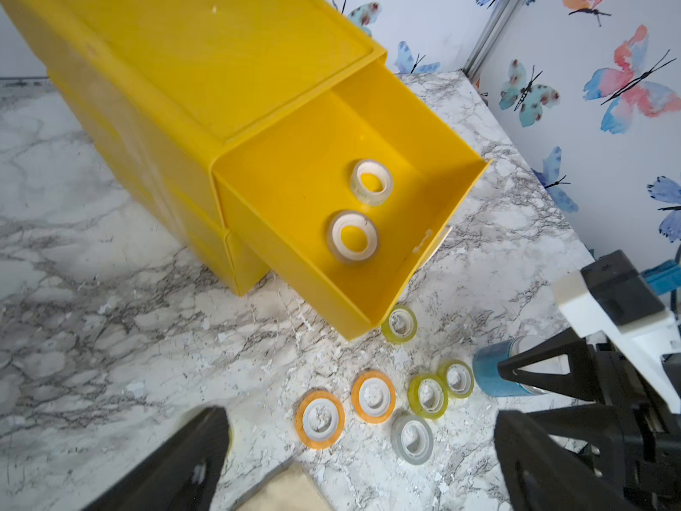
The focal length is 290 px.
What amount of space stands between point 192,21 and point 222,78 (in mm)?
53

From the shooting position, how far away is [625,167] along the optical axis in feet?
1.67

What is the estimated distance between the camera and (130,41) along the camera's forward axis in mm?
190

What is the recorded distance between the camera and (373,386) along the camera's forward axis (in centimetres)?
35.4

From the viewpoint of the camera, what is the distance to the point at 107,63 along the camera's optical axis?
0.18 metres

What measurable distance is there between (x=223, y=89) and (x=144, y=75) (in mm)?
43

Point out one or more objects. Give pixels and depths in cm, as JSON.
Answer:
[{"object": "yellow cabinet", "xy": [213, 53], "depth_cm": 20.2}]

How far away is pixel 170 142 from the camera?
173 mm

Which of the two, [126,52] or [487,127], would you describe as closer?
[126,52]

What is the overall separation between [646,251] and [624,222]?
64mm

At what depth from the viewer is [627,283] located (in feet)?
0.47

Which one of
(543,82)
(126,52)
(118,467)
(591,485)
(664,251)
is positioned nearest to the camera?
(591,485)

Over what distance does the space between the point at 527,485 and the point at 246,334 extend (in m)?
0.32

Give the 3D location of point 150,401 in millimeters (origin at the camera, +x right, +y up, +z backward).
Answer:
(-192, -139, -302)

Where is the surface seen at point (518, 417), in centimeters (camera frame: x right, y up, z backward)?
(5.2, -4.4, -7.9)

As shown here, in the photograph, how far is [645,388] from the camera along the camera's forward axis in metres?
0.17

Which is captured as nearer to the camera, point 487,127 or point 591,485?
point 591,485

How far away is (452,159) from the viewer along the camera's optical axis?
259mm
